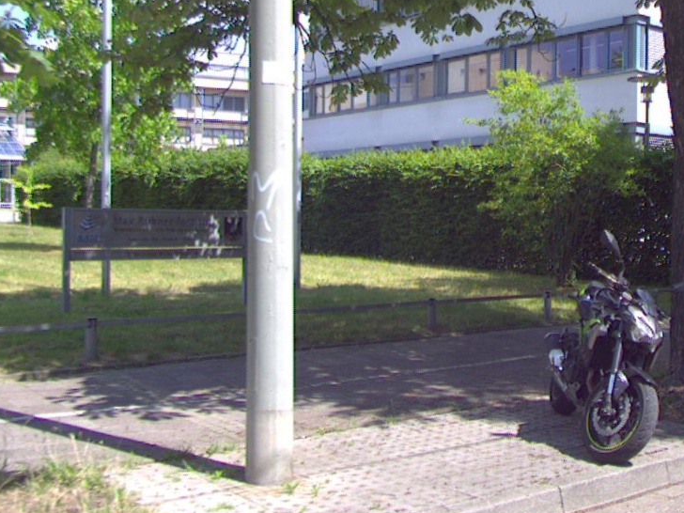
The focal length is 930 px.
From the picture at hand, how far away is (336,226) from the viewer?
27.6 metres

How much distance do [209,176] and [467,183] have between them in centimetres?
1307

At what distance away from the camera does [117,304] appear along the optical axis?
14.2 meters

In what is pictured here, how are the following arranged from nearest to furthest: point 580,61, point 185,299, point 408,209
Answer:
point 185,299 → point 408,209 → point 580,61

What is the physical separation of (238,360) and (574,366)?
4.28 m

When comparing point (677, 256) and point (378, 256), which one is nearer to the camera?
point (677, 256)

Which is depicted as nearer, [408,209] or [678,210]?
[678,210]

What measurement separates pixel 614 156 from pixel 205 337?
10604mm

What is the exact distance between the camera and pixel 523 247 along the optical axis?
21474 mm

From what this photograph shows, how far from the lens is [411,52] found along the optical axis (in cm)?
3417

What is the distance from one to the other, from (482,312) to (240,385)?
5.30 meters

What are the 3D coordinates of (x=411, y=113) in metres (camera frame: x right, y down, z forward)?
(2.59, -5.11, 34.31)

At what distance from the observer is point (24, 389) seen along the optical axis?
27.4 ft

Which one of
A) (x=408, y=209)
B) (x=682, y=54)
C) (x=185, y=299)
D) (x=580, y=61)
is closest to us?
(x=682, y=54)

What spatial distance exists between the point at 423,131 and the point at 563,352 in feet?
89.4

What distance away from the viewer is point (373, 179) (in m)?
25.8

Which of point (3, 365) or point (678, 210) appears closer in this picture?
point (678, 210)

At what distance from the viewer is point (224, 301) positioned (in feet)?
48.9

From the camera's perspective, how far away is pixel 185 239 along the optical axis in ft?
43.6

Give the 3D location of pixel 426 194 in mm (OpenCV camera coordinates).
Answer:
(2224, -1538, 24081)

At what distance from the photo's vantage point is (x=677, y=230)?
7807mm

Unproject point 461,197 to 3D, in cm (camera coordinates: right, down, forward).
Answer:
(298, -139, 2278)

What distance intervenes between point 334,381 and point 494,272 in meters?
13.9
